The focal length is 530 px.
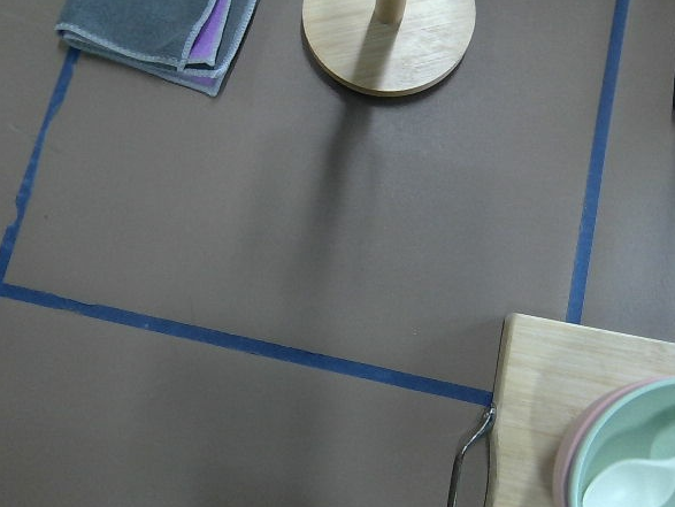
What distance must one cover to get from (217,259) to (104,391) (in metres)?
0.118

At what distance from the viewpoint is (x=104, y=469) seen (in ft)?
1.151

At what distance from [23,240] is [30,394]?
0.357 feet

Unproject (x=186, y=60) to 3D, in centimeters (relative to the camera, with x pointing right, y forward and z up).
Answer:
(-11.1, 39.1, 14.2)

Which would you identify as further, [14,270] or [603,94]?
[603,94]

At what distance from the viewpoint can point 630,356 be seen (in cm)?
35.2

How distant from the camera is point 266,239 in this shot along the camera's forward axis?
380 millimetres

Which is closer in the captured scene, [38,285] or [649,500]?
[649,500]

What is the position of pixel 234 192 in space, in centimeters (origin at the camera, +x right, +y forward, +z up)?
(-7.5, 38.6, 4.4)

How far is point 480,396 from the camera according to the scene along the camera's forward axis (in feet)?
1.188

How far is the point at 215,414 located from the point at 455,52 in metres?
0.310

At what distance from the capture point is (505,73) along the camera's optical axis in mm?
405

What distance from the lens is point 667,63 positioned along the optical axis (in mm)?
408

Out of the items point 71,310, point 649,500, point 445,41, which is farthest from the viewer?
point 445,41

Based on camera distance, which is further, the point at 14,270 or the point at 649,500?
the point at 14,270

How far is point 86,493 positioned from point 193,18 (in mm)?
342

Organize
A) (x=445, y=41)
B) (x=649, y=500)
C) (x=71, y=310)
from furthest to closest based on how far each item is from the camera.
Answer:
1. (x=445, y=41)
2. (x=71, y=310)
3. (x=649, y=500)

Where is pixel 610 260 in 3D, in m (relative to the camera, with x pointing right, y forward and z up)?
(0.193, 0.380, -0.005)

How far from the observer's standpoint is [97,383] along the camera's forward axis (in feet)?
1.184

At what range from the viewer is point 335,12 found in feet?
1.310

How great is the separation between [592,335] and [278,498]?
23.5 centimetres

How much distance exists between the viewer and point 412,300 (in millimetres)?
373

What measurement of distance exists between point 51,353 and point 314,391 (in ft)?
0.604
